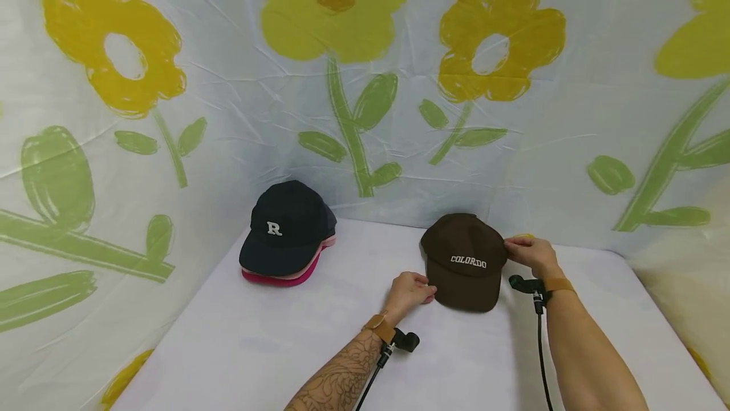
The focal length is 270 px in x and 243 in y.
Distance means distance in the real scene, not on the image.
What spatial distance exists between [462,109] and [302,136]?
0.341m

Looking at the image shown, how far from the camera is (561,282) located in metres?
0.461

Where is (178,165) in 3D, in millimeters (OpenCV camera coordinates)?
(-353, -83, 509)

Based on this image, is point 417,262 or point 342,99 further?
point 417,262

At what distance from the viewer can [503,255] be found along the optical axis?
615 millimetres

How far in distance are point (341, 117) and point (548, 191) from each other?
0.484m

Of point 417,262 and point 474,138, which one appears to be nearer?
point 474,138

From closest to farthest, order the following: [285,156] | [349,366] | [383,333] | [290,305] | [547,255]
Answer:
1. [349,366]
2. [383,333]
3. [547,255]
4. [290,305]
5. [285,156]

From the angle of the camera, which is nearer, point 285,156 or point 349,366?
point 349,366

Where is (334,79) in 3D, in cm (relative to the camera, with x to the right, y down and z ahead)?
(-5.5, -26.1, 50.0)

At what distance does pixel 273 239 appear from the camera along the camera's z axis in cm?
59.1

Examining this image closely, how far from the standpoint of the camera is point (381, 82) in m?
0.494

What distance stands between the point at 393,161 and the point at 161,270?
0.522m

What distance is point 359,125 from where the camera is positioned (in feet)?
1.867

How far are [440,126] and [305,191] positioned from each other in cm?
32.9

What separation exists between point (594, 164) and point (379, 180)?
17.37 inches

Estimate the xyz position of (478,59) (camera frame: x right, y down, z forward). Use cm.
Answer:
(18.6, -26.2, 43.2)

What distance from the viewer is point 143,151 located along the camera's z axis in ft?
1.436

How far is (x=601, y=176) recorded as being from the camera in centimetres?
54.6

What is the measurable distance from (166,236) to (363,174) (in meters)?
0.429

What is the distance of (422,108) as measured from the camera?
19.87 inches

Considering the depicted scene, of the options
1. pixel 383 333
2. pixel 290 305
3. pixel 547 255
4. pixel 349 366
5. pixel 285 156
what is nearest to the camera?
pixel 349 366

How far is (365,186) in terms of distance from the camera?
0.681 metres
